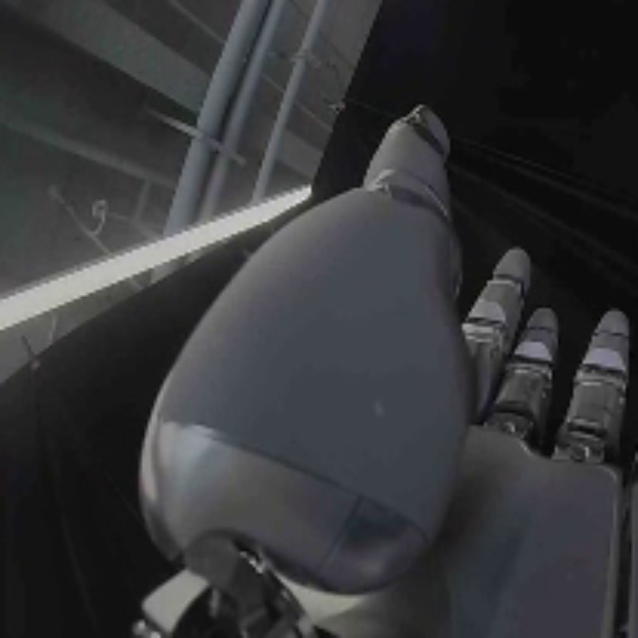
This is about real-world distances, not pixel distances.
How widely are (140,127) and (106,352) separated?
5.546ft

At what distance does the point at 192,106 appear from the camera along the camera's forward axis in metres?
2.34

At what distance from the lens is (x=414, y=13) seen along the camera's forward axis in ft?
4.74

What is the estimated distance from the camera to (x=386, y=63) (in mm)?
1509

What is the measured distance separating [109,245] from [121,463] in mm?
2043

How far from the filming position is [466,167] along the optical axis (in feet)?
4.07

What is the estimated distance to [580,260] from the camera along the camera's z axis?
3.282 ft

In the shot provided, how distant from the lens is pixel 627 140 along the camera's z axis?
954 millimetres

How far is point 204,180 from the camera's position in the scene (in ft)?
7.96

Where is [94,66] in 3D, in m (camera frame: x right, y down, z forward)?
(-1.310, -1.026, 1.988)

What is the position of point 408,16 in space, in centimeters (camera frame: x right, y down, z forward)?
(34.5, -97.9, 146.1)

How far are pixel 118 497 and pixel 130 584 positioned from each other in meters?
0.15

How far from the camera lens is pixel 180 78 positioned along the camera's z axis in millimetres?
2212

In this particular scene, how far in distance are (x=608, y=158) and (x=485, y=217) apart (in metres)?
0.41

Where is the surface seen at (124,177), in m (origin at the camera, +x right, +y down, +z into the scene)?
(-1.247, -0.645, 2.450)

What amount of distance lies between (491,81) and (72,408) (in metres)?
1.46

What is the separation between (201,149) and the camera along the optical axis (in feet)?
7.53
